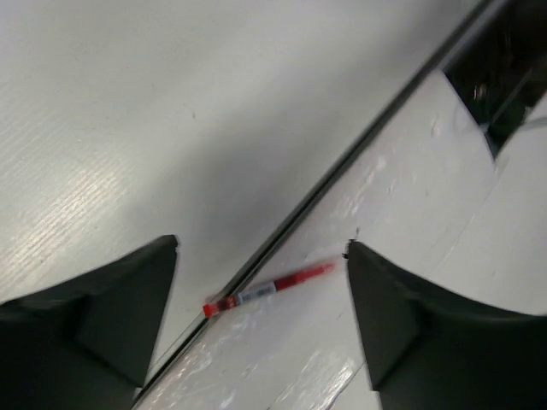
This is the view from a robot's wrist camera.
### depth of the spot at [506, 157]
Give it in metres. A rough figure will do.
0.37 m

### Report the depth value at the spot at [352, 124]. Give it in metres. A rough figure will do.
0.30 m

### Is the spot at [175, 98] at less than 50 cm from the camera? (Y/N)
Y

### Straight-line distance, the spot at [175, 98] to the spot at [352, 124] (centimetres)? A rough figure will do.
15 cm

